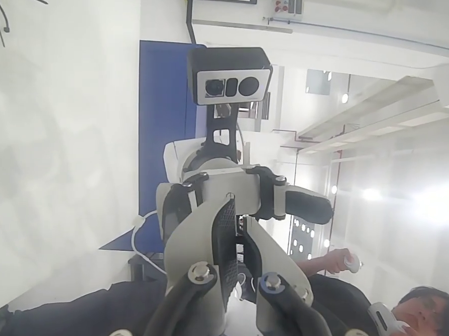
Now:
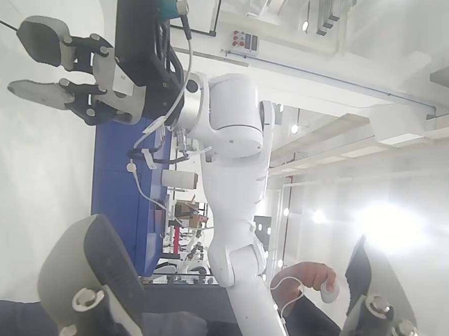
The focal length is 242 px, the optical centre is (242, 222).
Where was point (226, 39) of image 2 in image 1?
[268, 5]
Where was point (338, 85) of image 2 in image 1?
[395, 44]
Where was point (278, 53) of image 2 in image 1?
[325, 14]
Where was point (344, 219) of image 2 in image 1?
[400, 196]
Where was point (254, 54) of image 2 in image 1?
[299, 18]
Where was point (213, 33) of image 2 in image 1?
[253, 1]
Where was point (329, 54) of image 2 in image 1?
[385, 9]
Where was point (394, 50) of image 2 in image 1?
out of view
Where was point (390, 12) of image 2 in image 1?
out of view
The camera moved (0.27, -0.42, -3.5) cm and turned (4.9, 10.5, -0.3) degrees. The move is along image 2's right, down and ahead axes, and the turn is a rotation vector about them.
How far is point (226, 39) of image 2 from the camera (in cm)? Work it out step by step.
Same point in image 1: (268, 5)
Lens distortion: too large to triangulate
Depth ~ 392.7 cm
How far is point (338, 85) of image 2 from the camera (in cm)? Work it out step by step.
Same point in image 1: (395, 44)
Lens distortion: too large to triangulate
Depth ~ 423.4 cm
